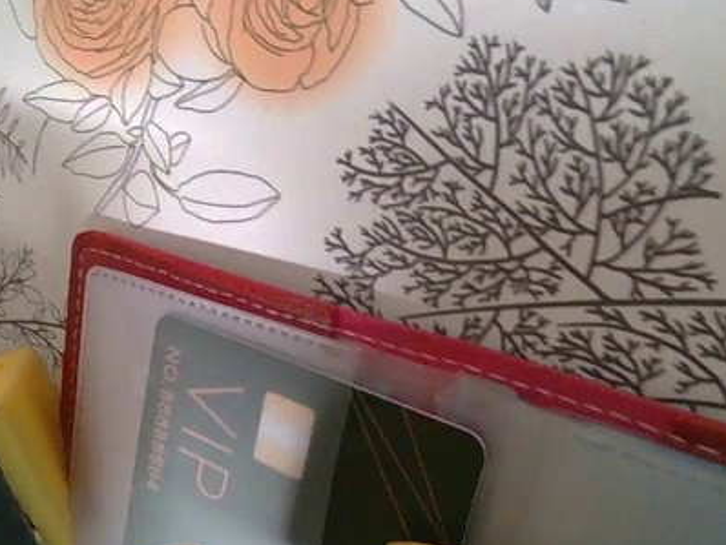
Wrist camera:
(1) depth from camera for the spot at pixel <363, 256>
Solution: 0.101 m
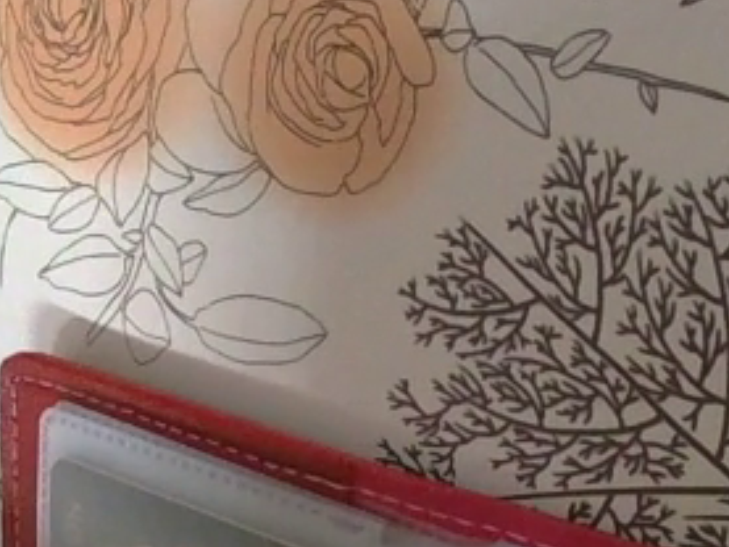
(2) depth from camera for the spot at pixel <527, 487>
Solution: 0.102 m
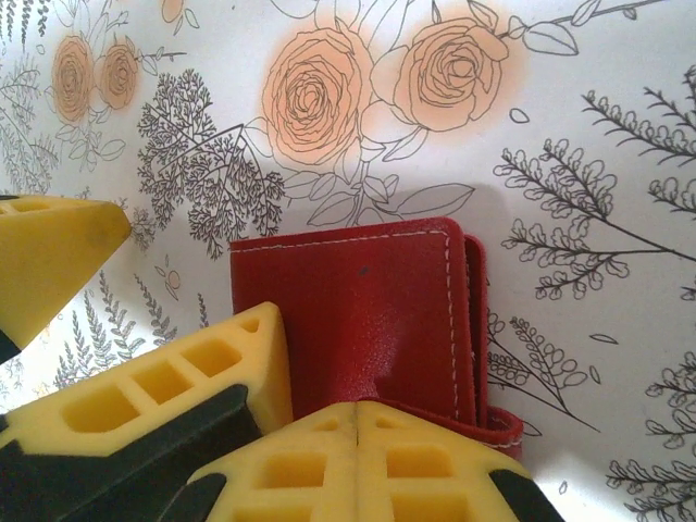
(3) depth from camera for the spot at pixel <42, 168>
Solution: 0.222 m
